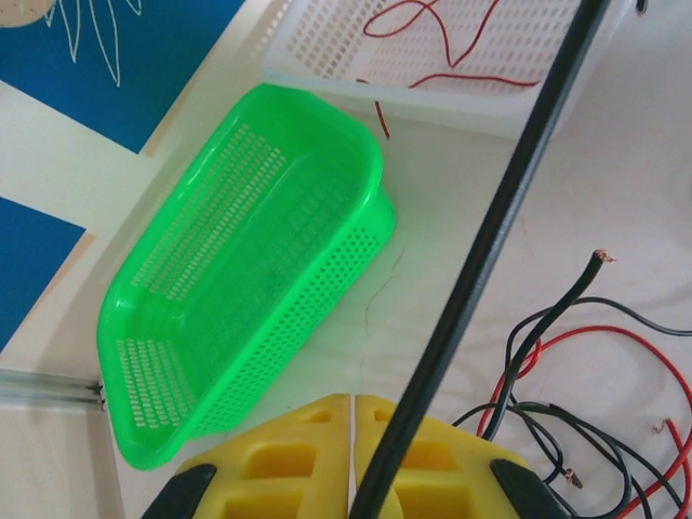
Can you tell if point (252, 403) is closer to the camera than point (71, 494)?
a. Yes
b. No
Answer: a
Let me know whether point (223, 47) is farther from the camera than 1000 mm.
a. Yes
b. No
Answer: b
depth from camera for point (34, 316)
a. 1218 mm
b. 287 mm
c. 591 mm
d. 139 mm
Answer: c
please estimate depth for point (242, 380)
a. 383 mm
b. 603 mm
Answer: a
Which object, point (168, 427) or point (653, 495), has more distance to the camera?
a. point (168, 427)
b. point (653, 495)
Answer: a
